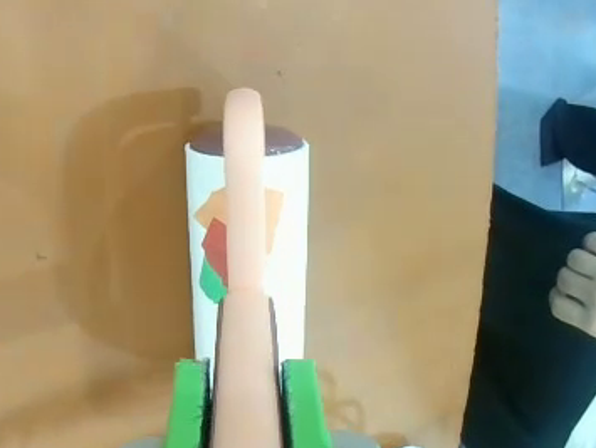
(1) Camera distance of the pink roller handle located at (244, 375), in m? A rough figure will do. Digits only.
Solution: 0.13
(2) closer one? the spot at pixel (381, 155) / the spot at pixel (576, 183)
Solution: spot at pixel (381, 155)
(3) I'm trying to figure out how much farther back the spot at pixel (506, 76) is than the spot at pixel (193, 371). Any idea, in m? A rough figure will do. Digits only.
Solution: 1.43
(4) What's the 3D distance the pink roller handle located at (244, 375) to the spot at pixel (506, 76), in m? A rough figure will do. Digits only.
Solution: 1.62
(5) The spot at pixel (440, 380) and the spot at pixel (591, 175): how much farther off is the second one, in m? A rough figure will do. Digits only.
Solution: 1.44
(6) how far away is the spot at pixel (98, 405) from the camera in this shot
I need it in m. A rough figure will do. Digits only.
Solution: 0.24
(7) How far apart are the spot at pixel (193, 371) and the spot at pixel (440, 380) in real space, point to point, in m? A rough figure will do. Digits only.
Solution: 0.28
